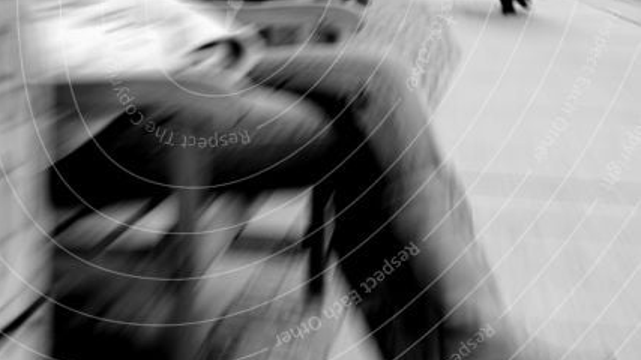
how far away is the blurred person sitting on bench at column 276, row 150 from the camera in this shot
=> 9.0 ft
